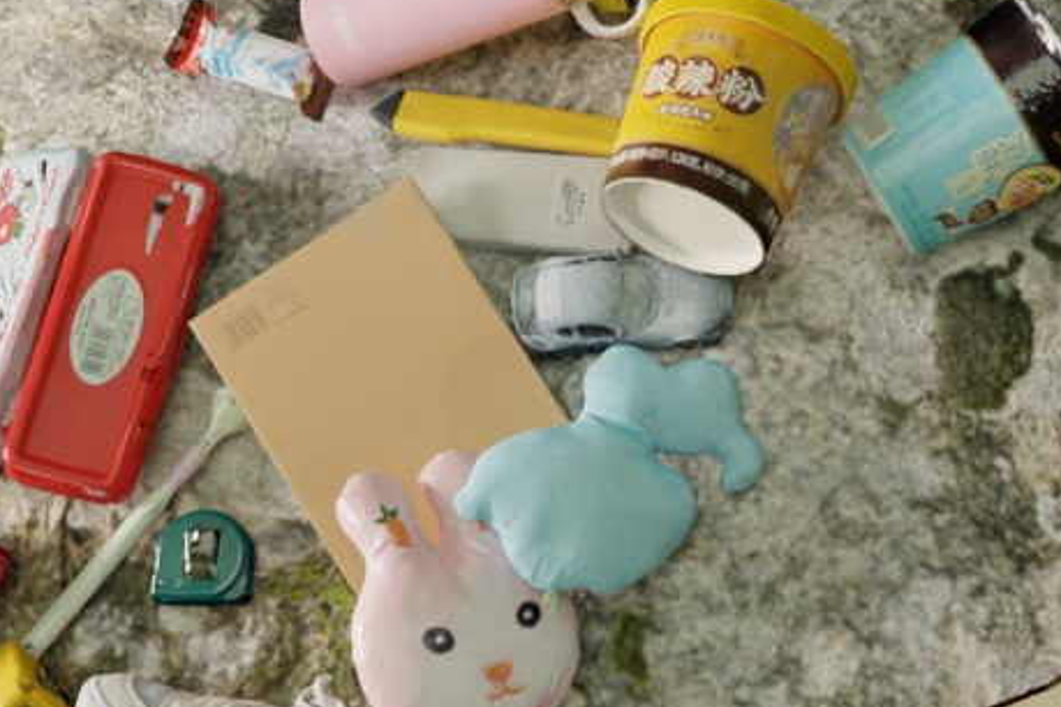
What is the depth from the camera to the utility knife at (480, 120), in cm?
120.2
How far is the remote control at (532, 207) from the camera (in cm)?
118.7
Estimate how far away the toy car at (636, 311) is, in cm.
115.5
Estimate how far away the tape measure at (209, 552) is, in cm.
116.1
